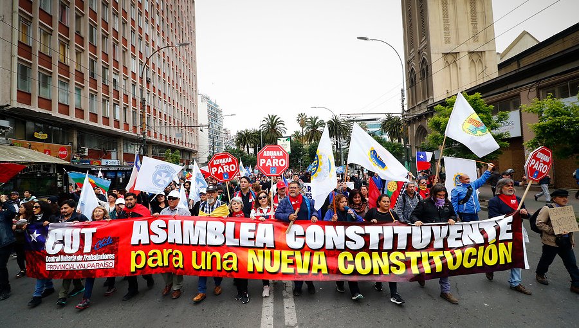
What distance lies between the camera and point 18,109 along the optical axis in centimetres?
1730

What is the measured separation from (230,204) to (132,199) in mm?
1849

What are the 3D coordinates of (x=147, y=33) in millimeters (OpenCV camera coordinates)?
(-18205, -16643, 37062)

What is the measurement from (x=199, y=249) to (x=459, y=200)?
17.1 ft

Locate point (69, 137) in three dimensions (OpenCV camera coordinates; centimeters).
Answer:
(-1746, -212, 2298)

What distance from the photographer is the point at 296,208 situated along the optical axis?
5.48m

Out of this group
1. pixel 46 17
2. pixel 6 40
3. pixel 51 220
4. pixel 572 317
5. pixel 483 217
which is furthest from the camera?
pixel 46 17

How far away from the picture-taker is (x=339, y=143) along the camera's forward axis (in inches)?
1996

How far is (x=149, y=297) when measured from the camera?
15.7ft

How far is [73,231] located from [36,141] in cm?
1994

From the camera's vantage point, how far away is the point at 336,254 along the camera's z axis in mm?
4555

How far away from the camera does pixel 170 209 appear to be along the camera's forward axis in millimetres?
5383

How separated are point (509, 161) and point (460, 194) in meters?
20.9

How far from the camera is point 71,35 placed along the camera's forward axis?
22188 mm

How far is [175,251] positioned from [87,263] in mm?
1430

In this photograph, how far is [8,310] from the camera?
4.47m

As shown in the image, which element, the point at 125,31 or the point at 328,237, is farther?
the point at 125,31

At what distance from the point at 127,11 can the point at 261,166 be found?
109ft

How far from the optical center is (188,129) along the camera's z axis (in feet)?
170

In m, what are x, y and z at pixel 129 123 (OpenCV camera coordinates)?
(-17.35, -4.43, 31.48)

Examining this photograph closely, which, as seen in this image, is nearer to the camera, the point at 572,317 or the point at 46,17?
the point at 572,317

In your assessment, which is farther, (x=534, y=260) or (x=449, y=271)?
(x=534, y=260)

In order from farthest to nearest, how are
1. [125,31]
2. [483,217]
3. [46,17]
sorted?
1. [125,31]
2. [46,17]
3. [483,217]
